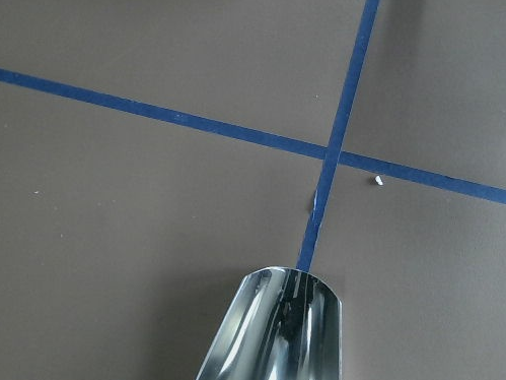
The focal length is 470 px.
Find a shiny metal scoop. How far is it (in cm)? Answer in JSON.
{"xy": [269, 372], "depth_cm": 31.6}
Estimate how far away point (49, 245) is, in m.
0.358
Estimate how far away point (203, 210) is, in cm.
35.4
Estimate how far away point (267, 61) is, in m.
0.363
